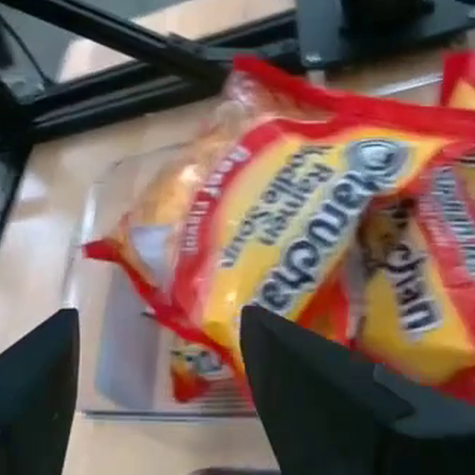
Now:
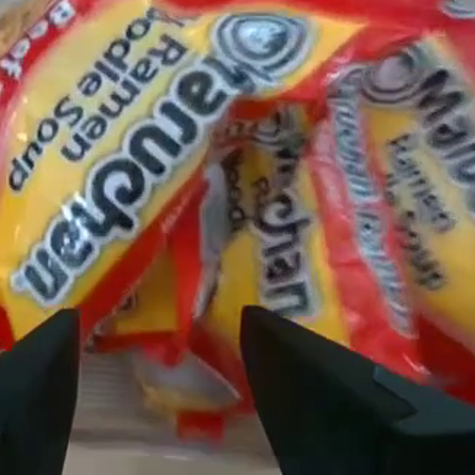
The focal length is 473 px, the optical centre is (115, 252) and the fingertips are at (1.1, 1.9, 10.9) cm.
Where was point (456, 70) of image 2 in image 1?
out of view
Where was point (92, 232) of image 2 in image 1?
[289, 287]
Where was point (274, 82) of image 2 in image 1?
[392, 184]
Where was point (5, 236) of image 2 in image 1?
[222, 297]
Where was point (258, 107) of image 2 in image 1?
[384, 200]
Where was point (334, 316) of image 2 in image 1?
[453, 322]
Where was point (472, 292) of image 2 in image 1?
out of view
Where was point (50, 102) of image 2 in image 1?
[245, 210]
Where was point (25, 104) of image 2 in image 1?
[227, 213]
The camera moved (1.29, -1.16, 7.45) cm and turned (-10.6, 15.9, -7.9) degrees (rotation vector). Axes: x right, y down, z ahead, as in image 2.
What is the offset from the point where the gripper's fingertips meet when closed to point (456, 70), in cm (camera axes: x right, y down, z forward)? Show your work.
Same point in image 1: out of view, so can't triangulate
Depth by eye ≈ 14.4 cm
Right of the camera = (x - centre x) × depth / focal length = (456 - 115) × 14.4 / 473 = 10.4 cm
Down from the camera = (y - centre y) × depth / focal length = (70 - 252) × 14.4 / 473 = -5.5 cm
Offset = (right, down, depth) - fingertips = (10.4, -5.5, 14.4) - (1.1, 1.9, 10.9) = (9.3, -7.4, 3.5) cm
If I closed now, would that point be between the fingertips? no
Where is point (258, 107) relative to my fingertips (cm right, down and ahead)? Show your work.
Same point in image 1: (384, 200)
Lens distortion: too large to triangulate
Depth by eye ≈ 11.6 cm
Right of the camera = (x - centre x) × depth / focal length = (258 - 115) × 11.6 / 473 = 3.5 cm
Down from the camera = (y - centre y) × depth / focal length = (107 - 252) × 11.6 / 473 = -3.6 cm
Offset = (right, down, depth) - fingertips = (3.5, -3.6, 11.6) - (1.1, 1.9, 10.9) = (2.4, -5.5, 0.7) cm
If I closed now, would that point be between the fingertips? no
